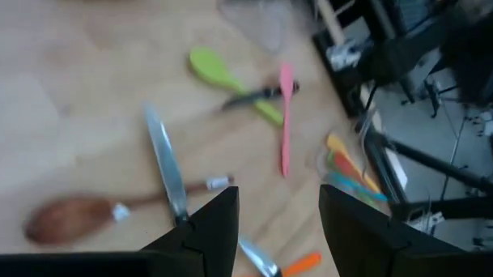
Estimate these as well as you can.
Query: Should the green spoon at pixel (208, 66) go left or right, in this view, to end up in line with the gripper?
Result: right
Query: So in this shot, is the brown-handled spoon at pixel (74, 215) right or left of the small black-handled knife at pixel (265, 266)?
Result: left
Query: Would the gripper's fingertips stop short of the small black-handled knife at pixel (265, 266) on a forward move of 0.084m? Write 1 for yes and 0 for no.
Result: 1
